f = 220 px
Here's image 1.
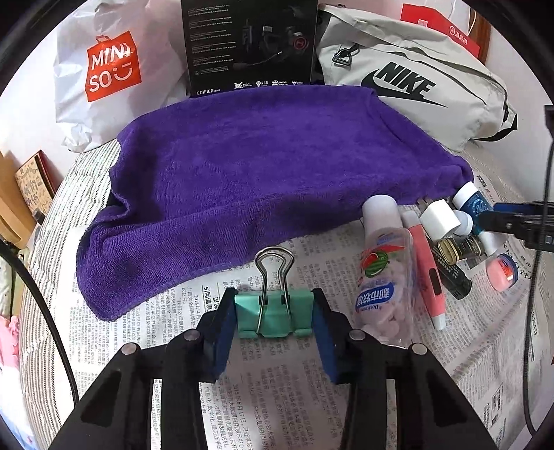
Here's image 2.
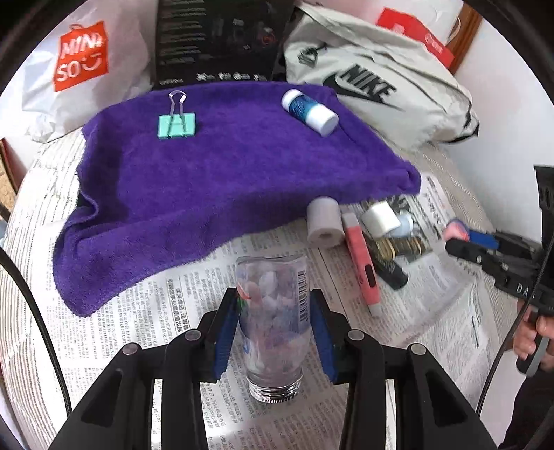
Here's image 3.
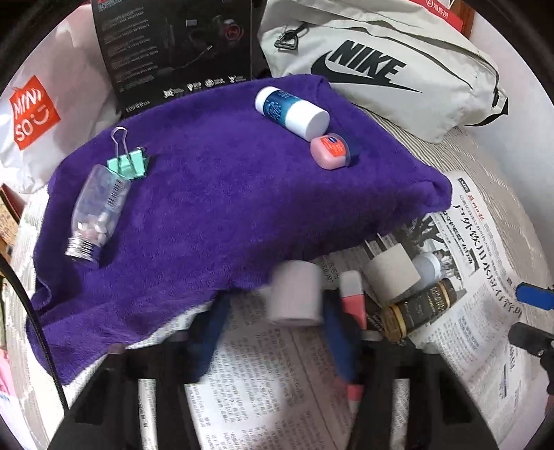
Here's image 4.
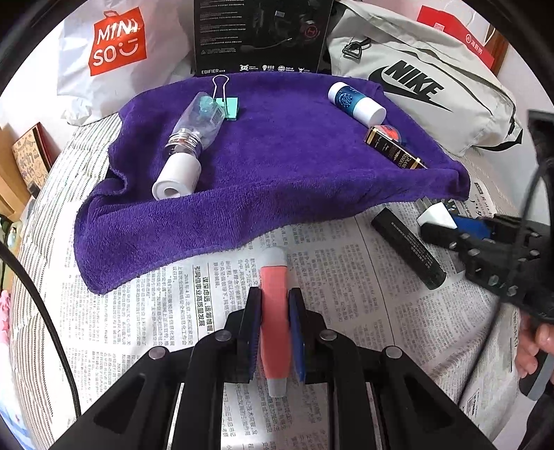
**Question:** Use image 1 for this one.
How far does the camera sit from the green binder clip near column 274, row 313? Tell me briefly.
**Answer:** The depth is 0.103 meters.

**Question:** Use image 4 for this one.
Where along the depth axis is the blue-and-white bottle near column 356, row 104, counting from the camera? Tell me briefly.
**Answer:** Maybe 0.220 meters.

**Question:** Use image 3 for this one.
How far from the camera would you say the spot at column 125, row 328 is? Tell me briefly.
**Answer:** Around 0.086 meters.

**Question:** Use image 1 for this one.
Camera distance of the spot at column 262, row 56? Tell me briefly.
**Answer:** Approximately 0.272 meters.

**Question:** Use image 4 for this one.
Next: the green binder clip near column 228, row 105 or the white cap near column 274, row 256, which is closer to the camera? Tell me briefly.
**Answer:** Looks like the white cap.

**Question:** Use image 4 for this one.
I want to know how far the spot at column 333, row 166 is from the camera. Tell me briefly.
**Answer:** 0.185 meters.

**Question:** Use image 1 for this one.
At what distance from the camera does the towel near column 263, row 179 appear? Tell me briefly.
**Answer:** The camera is 0.178 meters from the towel near column 263, row 179.

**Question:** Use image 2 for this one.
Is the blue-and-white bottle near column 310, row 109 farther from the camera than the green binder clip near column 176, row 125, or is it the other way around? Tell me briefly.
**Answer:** The blue-and-white bottle is further.

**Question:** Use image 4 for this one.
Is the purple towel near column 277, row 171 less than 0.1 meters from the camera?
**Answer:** no

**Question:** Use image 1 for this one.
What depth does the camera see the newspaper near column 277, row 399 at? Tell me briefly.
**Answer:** Depth: 0.085 meters.

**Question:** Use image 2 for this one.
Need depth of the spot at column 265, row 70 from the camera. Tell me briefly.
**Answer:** Around 0.317 meters.

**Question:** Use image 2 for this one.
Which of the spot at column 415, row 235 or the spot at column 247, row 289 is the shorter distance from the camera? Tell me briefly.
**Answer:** I'd say the spot at column 247, row 289.

